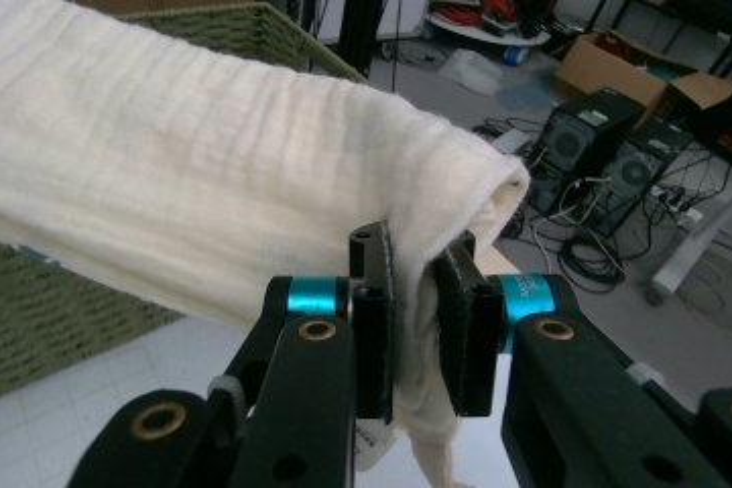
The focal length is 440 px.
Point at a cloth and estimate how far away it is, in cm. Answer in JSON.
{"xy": [184, 173], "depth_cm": 14.8}
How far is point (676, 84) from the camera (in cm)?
199.9
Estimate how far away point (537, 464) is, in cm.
6.5
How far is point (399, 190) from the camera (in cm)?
11.9
